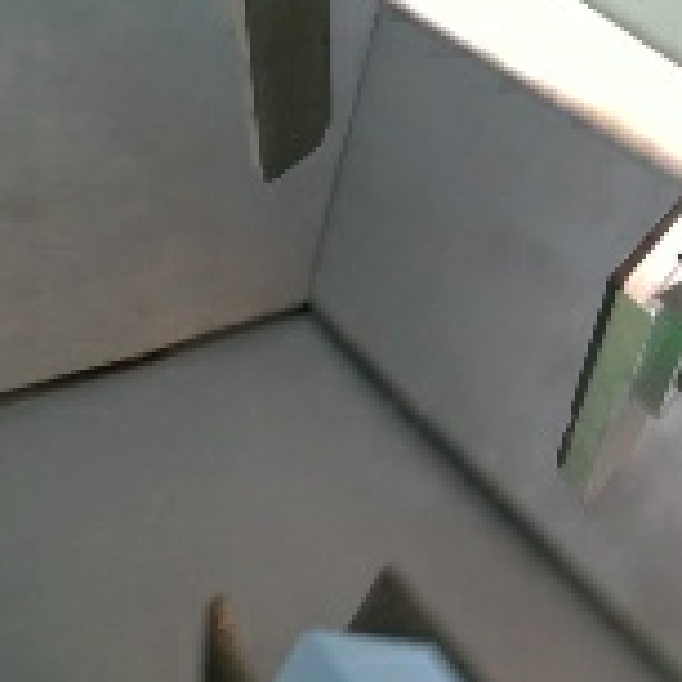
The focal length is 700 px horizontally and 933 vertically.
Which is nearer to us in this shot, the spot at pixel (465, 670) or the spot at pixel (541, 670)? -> the spot at pixel (465, 670)
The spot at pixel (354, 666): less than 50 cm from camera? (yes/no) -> yes
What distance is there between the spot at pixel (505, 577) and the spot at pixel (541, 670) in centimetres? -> 5.0 cm
